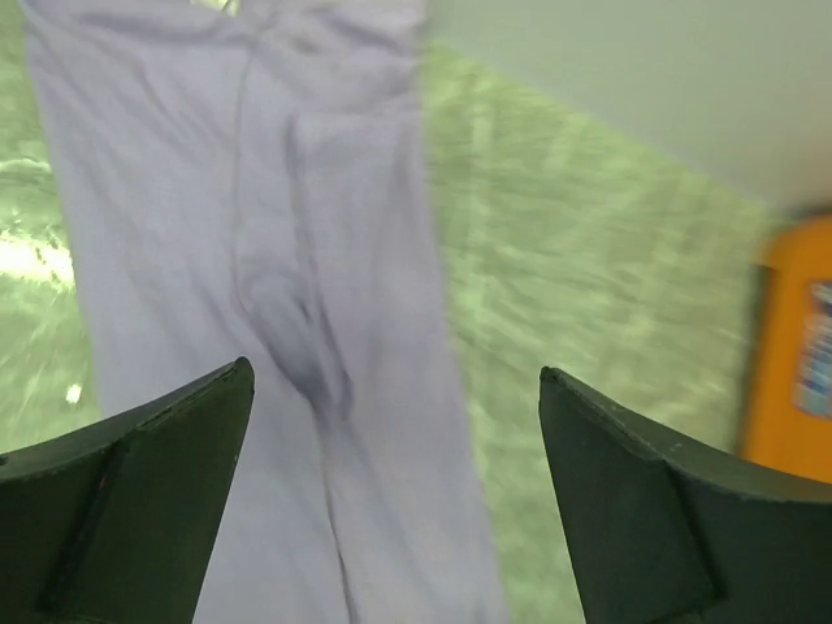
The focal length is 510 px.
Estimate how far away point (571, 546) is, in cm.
12.0
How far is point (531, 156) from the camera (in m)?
0.391
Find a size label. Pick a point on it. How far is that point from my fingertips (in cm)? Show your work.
Where the fingertips would meet: at (393, 376), depth ≈ 14.9 cm
Size label: at (813, 399), depth ≈ 44.5 cm
Forward = object depth − fingertip depth = 44.5 − 14.9 = 29.6 cm
Right of the fingertips ≈ 35.9 cm
Down from the fingertips ≈ 5.7 cm
Straight-line distance = √(forward² + right² + down²) = √(29.6² + 35.9² + 5.7²) = 46.9 cm
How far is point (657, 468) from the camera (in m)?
0.078
